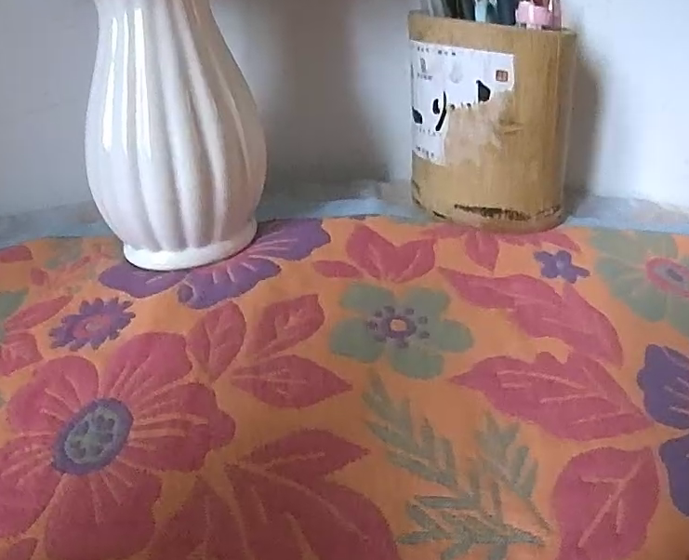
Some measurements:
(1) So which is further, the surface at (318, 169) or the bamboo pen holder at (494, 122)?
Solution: The surface at (318, 169).
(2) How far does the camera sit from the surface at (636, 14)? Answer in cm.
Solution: Approximately 33.0 cm.
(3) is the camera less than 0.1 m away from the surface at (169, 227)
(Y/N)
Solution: N.
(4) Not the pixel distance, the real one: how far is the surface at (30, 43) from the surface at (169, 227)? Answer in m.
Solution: Approximately 0.211 m.
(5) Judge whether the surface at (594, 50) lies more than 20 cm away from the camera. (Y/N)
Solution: Y.
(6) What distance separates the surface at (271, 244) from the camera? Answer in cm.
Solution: Approximately 30.4 cm.
